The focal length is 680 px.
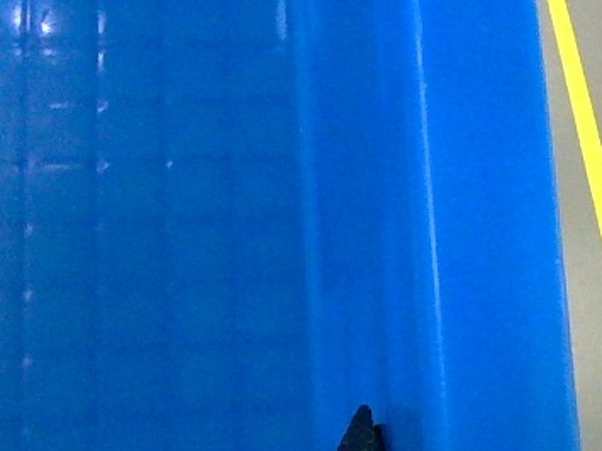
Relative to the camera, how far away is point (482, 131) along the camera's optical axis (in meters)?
0.07

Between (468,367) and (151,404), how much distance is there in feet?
0.56

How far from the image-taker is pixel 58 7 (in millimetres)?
248

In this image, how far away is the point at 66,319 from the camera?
0.741 feet

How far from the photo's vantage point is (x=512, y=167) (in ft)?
0.23

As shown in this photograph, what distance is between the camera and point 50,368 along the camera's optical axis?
222 millimetres

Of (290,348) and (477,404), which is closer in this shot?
(477,404)

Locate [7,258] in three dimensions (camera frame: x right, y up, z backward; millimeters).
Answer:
(-90, -11, -227)

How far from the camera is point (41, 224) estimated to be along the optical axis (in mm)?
230

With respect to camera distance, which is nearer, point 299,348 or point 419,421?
point 419,421

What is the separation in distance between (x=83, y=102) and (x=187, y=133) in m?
0.03

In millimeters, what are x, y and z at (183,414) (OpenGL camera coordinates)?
(-36, -60, -219)

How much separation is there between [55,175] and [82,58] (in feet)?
0.14

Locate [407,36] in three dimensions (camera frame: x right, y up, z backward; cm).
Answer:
(1.2, 2.1, -7.5)

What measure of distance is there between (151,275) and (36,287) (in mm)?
35

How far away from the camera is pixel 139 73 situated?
0.805ft

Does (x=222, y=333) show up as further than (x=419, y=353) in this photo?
Yes

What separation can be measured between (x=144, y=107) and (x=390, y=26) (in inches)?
6.80

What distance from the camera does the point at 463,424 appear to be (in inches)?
2.56

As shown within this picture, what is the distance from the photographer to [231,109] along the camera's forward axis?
24.3 cm

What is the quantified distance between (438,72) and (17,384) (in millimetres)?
191
